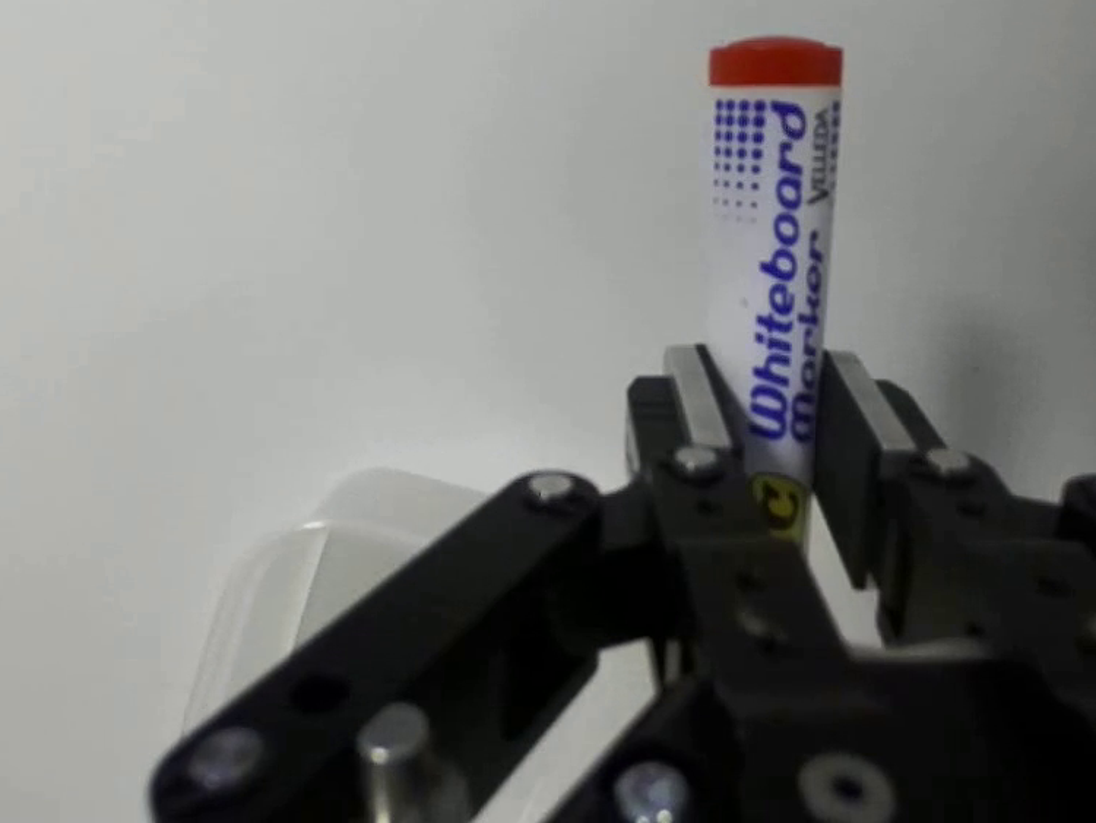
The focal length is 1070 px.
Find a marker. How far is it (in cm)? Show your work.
Pixel: (773, 239)
Endpoints: (771, 471), (776, 38)
Apparent size = √((776 − 771)² + (471 − 38)²) = 433 px
Actual size ≈ 6.5 cm
Depth = focal length × actual size / apparent size = 1070 × 6.5 / 433 = 16.1 cm
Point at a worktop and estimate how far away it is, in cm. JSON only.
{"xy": [233, 211], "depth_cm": 26.9}
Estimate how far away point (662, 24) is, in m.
0.25
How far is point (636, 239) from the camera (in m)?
0.27
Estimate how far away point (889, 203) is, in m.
0.27
